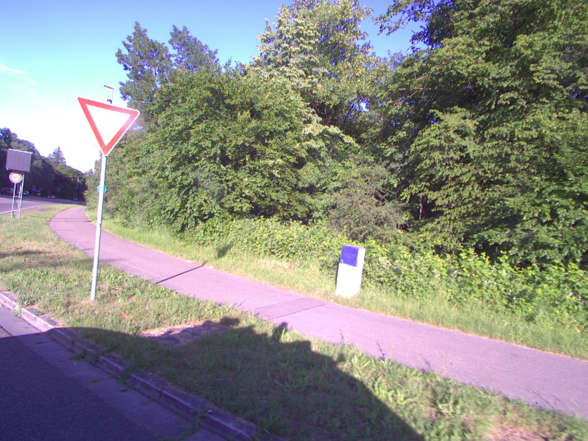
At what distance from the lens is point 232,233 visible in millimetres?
13444

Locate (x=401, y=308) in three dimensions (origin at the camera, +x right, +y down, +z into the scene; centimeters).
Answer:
(212, 167, 714)

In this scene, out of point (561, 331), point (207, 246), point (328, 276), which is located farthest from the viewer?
point (207, 246)

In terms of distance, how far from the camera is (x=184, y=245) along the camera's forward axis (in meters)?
13.9

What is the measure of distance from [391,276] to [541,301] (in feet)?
9.61

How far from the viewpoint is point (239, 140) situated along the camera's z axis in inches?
546

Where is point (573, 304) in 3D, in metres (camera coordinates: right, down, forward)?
(5.36, 1.56, 7.00)

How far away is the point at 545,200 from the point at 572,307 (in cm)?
351

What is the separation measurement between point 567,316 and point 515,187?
5.72 metres

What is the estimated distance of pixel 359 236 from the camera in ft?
43.5

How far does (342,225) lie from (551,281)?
7328 mm

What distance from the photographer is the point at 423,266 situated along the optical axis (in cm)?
847

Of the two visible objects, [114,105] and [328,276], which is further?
[328,276]

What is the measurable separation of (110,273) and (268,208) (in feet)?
29.8

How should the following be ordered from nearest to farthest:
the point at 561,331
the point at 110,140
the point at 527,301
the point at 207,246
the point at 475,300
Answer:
the point at 110,140 → the point at 561,331 → the point at 527,301 → the point at 475,300 → the point at 207,246

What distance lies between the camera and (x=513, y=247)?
9779mm

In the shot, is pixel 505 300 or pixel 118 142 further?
pixel 505 300

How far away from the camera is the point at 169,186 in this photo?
16707 mm

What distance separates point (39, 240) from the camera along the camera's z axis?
11639 millimetres

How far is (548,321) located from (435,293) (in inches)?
80.9

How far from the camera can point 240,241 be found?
12.4 m

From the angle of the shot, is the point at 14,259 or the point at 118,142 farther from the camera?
the point at 14,259

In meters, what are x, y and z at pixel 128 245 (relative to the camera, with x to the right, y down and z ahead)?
(-6.13, 0.89, 13.28)
